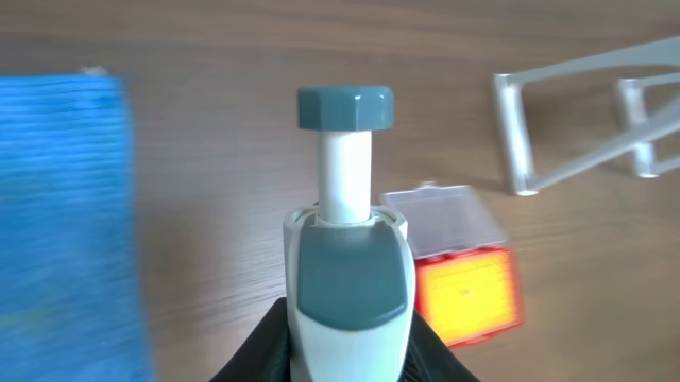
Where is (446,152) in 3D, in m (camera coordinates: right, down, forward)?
(0.151, -0.053, 0.455)

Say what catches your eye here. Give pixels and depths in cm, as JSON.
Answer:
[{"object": "cloth", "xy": [64, 222], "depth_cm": 27.3}, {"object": "pipette", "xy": [345, 281], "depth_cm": 6.7}]

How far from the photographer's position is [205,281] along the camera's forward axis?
31.3 cm

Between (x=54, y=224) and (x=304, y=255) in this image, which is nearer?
(x=304, y=255)

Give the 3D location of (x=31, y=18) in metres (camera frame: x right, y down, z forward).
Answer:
(-0.247, -0.143, 0.281)

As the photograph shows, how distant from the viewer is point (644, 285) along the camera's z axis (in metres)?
0.61

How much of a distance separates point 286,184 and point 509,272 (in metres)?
0.27

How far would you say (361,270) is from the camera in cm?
6.8

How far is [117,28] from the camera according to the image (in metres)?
0.31

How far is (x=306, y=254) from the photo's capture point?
0.233ft

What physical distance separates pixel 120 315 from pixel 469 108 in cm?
47.2

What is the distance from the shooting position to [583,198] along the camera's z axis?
0.57 meters

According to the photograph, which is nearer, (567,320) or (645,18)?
(567,320)

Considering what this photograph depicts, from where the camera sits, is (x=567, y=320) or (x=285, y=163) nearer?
(x=285, y=163)

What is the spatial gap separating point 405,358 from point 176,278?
0.937ft

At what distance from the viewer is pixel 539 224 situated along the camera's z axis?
517 millimetres

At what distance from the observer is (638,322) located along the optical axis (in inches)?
23.34

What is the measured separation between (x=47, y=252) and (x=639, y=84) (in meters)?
0.94
